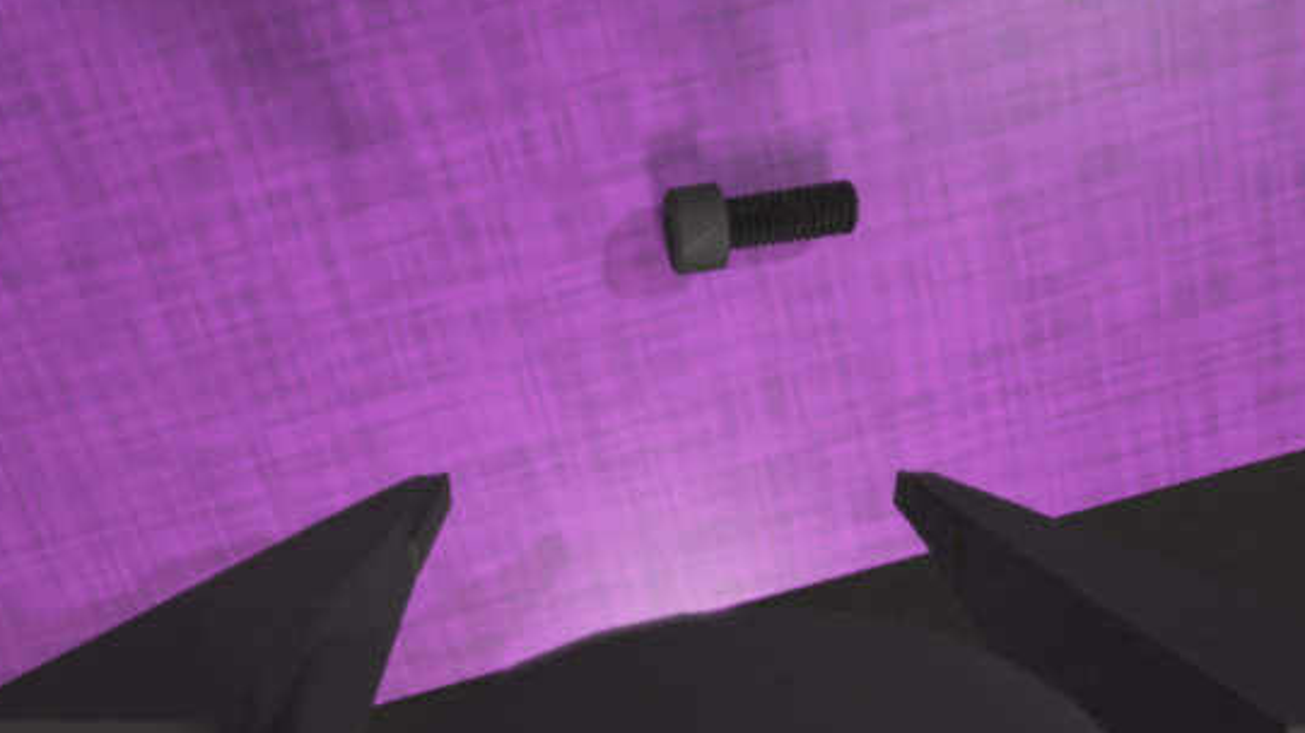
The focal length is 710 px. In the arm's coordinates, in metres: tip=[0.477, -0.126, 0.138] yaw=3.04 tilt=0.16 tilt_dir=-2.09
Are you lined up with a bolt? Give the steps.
Bolt: pixel (751, 220)
Spot straight below the gripper: (634, 402)
Error right in the image ≈ 0.032 m
Error up in the image ≈ 0.054 m
Image right, in the arm's axes = (cos(yaw), sin(yaw)) = (cos(3.04), sin(3.04)) = (-0.995, 0.101)
Image up, in the arm's axes = (-sin(yaw), cos(yaw)) = (-0.101, -0.995)
Move = error right * image right + error up * image up = 0.032 * (-0.995, 0.101) + 0.054 * (-0.101, -0.995) = (-0.037, -0.050) m
New position = tip + move = (0.477, -0.126) + (-0.037, -0.050) = (0.440, -0.176) m
Length of the move = sqrt((-0.037)^2 + (-0.050)^2) = 0.062 m
Lined up (within 0.02 m)? 0.062 >= 0.02, so no
